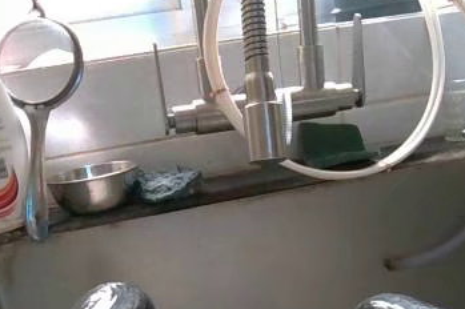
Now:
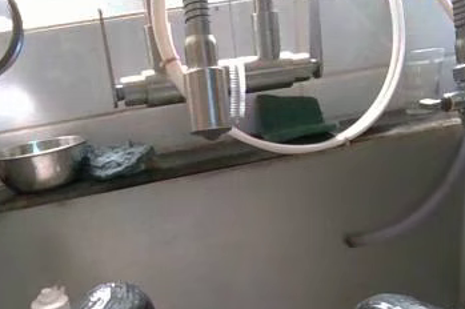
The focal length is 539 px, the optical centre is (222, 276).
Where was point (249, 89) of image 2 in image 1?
[294, 118]
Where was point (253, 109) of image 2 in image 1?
[296, 136]
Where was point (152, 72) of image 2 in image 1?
[202, 102]
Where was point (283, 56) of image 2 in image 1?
[326, 86]
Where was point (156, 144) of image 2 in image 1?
[204, 169]
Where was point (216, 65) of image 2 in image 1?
[274, 100]
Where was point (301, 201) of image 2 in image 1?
[342, 225]
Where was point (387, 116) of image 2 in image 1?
[427, 143]
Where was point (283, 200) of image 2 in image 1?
[324, 224]
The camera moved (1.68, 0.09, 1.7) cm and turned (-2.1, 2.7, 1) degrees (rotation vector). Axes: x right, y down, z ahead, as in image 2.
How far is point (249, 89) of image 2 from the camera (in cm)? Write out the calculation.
Same point in image 1: (294, 118)
Lens distortion: small
With the camera's turn undone = (294, 118) rotated by (2.1, -2.7, -1) degrees = (266, 96)
Parallax in x = 266 - 249 = 17 px
Pixels from centre = 266 - 222 = 44 px
Depth = (focal length * move right - pixels from centre * move ahead) / parallax = (539 * 1.68 - 44 * 1.7) / 17 = (905.52 - 74.8) / 17 = 830.72 / 17 = 48.9 cm
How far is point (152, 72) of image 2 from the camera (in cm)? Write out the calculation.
Same point in image 1: (202, 102)
Lens distortion: small
With the camera's turn undone = (202, 102) rotated by (2.1, -2.7, -1) degrees = (173, 80)
Parallax in x = 173 - 152 = 21 px
Pixels from centre = 173 - 222 = -49 px
Depth = (focal length * move right - pixels from centre * move ahead) / parallax = (539 * 1.68 - (-49) * 1.7) / 21 = (905.52 - (-83.3)) / 21 = 988.82 / 21 = 47.1 cm
